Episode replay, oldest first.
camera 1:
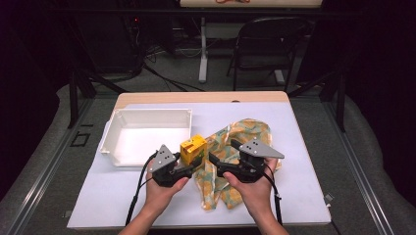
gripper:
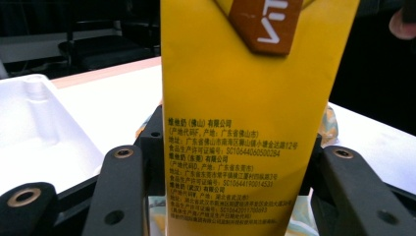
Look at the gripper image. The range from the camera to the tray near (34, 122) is 9.8 in.
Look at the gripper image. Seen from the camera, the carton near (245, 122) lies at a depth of 2.5 in.
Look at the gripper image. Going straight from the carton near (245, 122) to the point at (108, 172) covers 1.7 in.
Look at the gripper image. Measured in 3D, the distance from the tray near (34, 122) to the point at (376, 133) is 20.2 in.
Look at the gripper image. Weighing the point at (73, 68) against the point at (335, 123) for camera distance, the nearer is the point at (335, 123).
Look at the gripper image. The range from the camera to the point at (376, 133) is 14.6 in.
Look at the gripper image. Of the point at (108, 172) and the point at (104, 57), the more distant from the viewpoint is the point at (104, 57).
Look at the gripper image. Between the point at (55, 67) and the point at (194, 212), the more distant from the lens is the point at (55, 67).
